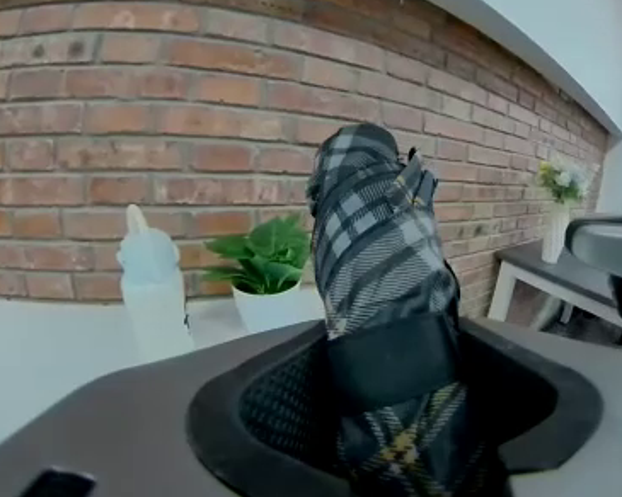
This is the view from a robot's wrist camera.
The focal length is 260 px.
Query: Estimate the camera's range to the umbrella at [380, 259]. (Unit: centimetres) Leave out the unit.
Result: 10.2
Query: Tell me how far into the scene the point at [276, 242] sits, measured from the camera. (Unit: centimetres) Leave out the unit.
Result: 40.8
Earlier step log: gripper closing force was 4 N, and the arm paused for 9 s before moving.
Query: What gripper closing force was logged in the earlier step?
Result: The logged gripper closing force was 4 N.
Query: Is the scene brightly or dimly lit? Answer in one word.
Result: Brightly
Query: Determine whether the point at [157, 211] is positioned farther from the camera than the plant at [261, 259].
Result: yes
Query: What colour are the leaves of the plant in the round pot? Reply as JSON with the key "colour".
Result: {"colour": "green"}
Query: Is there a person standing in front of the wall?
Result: No, nobody is visible in front of the wall.
